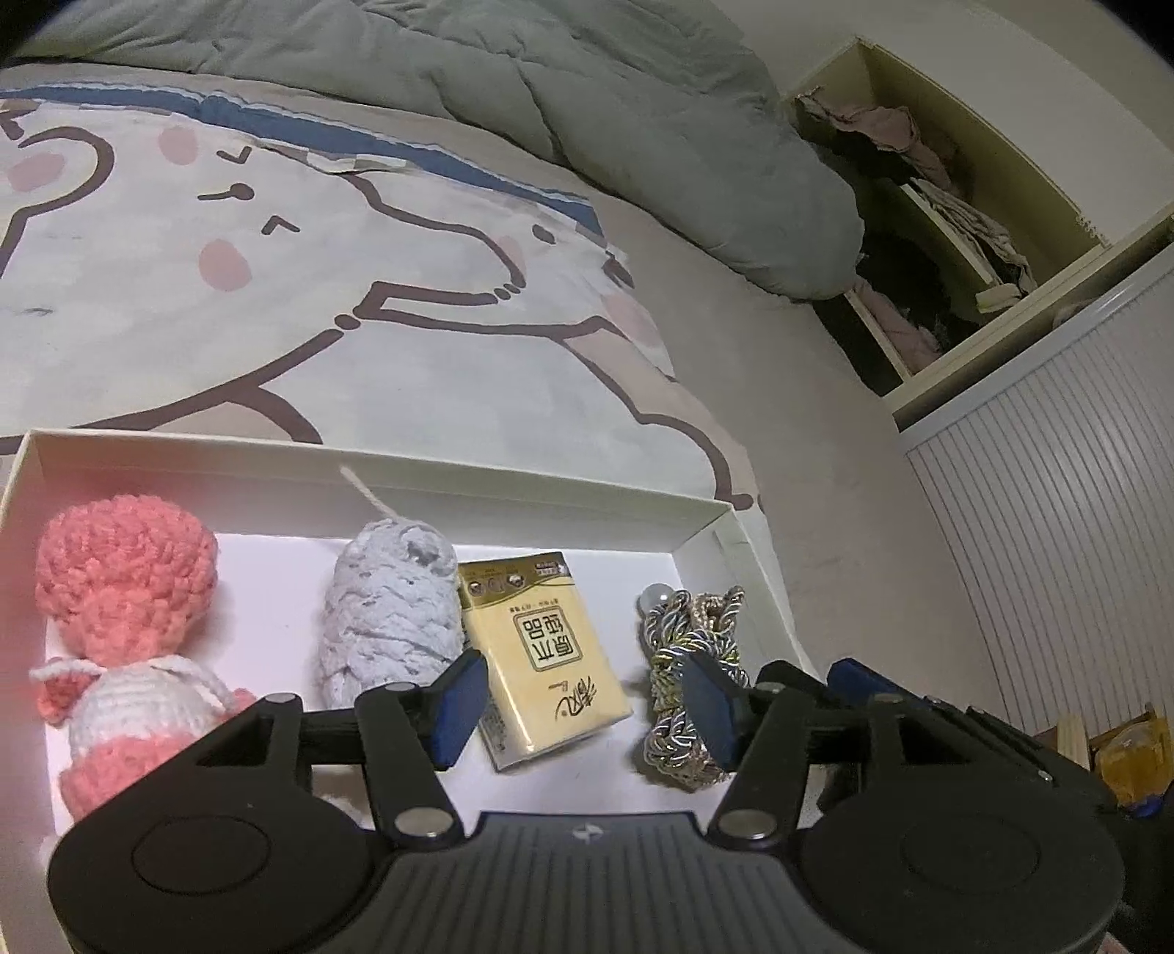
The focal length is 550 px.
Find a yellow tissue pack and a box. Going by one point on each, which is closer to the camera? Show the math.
Yellow tissue pack: at (556, 690), depth ~ 19.1 cm
Box: at (279, 508), depth ~ 16.7 cm
Compare the depths: 16.7 < 19.1
Closer to the camera: box
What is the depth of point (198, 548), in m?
0.126
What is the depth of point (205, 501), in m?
0.148
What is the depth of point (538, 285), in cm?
36.9
